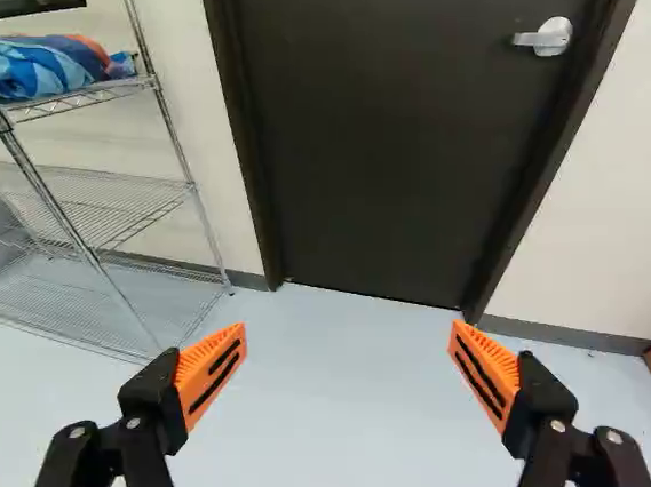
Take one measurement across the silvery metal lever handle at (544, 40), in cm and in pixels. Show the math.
Actual size: about 6.7 cm
Edges: (539, 29), (551, 55)
Size in the image = sqrt((551 - 539)^2 + (55 - 29)^2) = 29 px
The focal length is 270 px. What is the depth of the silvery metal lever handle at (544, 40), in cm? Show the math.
Distance = focal length * actual size / size in the image = 270 * 6.7 / 29 = 62.4 cm
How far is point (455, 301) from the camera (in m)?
1.250
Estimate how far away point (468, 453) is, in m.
0.843
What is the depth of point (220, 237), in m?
1.146
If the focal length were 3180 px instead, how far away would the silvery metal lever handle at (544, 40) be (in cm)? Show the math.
Distance = focal length * actual size / size in the image = 3180 * 6.7 / 29 = 734.7 cm
